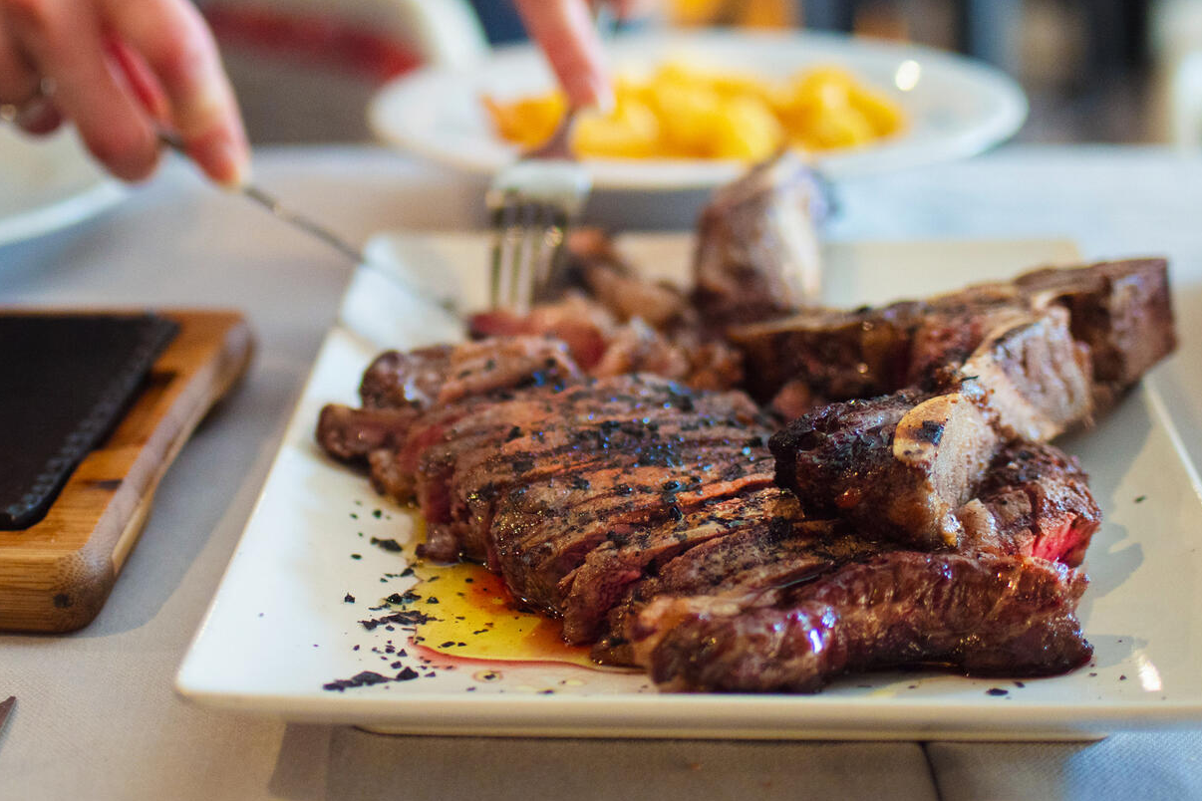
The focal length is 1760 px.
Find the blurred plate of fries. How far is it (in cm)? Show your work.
Location: (714, 109)
Opposite edges: (369, 114), (1024, 101)
Apparent size = √((1024 - 369)² + (114 - 101)²) = 655 px
Actual size ≈ 27.5 cm
Distance = focal length × actual size / apparent size = 1760 × 27.5 / 655 = 73.9 cm
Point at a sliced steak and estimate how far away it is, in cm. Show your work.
Location: (872, 627)
Opposite edges: (633, 645), (1075, 605)
Apparent size = √((1075 - 633)² + (645 - 605)²) = 444 px
Actual size ≈ 11.0 cm
Distance = focal length × actual size / apparent size = 1760 × 11.0 / 444 = 43.6 cm
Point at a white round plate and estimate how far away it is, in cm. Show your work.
Location: (895, 69)
Opposite edges: (369, 109), (1024, 101)
Apparent size = √((1024 - 369)² + (109 - 101)²) = 655 px
Actual size ≈ 28.1 cm
Distance = focal length × actual size / apparent size = 1760 × 28.1 / 655 = 75.5 cm
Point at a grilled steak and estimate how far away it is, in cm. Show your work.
Location: (767, 500)
Opposite edges: (330, 452), (1079, 470)
Apparent size = √((1079 - 330)² + (470 - 452)²) = 749 px
Actual size ≈ 20.3 cm
Distance = focal length × actual size / apparent size = 1760 × 20.3 / 749 = 47.7 cm
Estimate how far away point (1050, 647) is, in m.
0.437
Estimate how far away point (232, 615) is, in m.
0.449
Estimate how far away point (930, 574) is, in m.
0.439
